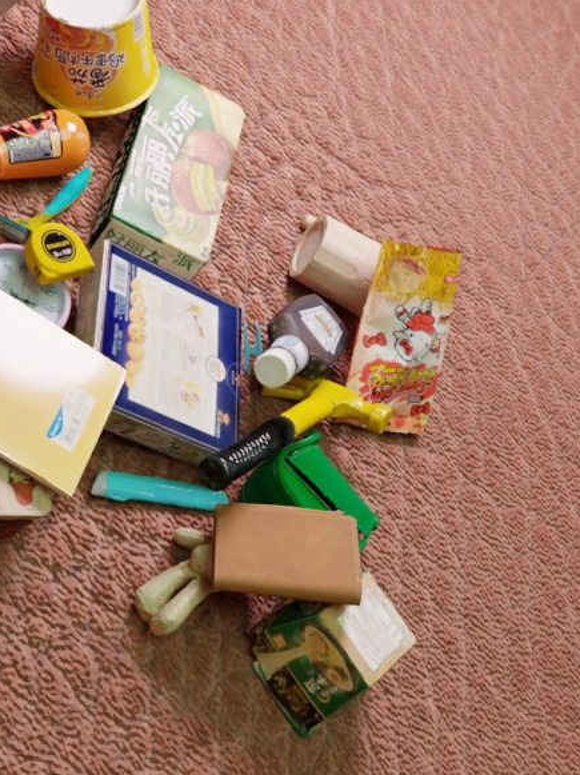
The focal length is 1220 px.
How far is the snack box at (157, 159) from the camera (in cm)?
131.5
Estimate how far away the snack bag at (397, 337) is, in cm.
132.0
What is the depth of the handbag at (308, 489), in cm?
121.5
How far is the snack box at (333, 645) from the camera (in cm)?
112.4
